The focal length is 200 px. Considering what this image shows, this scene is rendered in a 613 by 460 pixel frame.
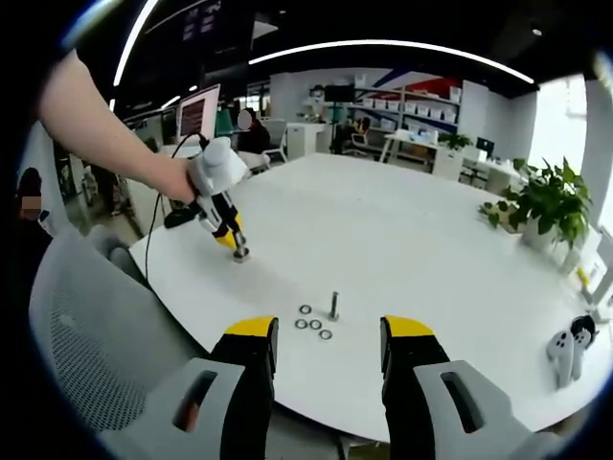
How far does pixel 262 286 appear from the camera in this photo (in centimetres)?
34.4

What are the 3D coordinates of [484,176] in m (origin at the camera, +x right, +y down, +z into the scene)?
(3.428, -1.097, 3.136)

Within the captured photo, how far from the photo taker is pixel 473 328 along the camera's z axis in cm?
24.8

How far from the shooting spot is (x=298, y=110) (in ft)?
17.86

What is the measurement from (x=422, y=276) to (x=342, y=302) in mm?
178

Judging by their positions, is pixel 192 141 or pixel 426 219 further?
pixel 192 141

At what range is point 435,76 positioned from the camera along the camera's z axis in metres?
3.43

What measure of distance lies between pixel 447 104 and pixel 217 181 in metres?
5.54

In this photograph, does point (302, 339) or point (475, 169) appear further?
point (475, 169)

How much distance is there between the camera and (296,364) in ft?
0.74

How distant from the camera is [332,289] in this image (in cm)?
34.2

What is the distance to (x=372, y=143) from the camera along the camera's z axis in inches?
194.98

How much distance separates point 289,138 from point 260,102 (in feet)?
12.00

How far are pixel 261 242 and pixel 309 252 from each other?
0.12 meters

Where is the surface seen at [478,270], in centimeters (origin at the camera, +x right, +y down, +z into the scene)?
(37.4, 9.9, 36.8)

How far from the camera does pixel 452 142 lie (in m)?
2.56

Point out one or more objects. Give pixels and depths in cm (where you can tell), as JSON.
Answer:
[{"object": "washers", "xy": [312, 324], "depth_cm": 28.2}, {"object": "worktop", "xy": [402, 240], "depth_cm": 47.1}, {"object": "upright stud", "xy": [334, 306], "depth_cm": 27.2}, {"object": "plant", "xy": [541, 206]}, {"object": "mesh chair", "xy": [85, 326]}]
